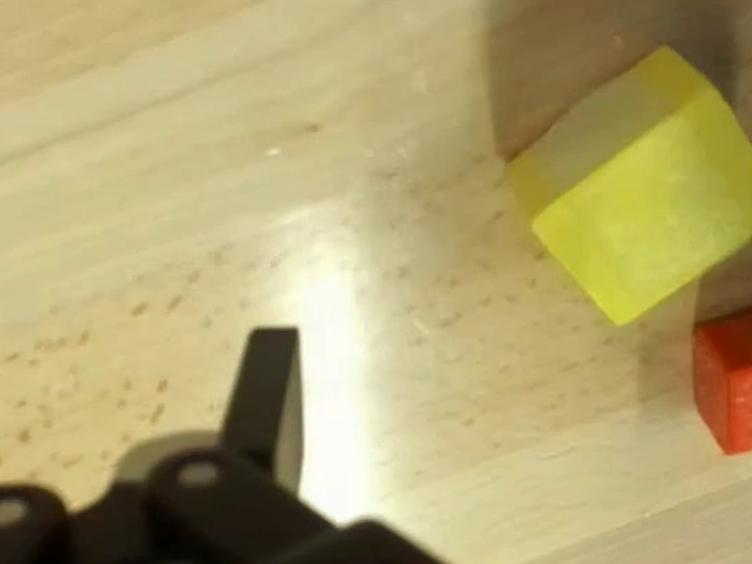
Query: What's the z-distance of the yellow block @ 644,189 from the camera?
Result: Depth: 17.8 cm.
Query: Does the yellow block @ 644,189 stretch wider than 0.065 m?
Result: no
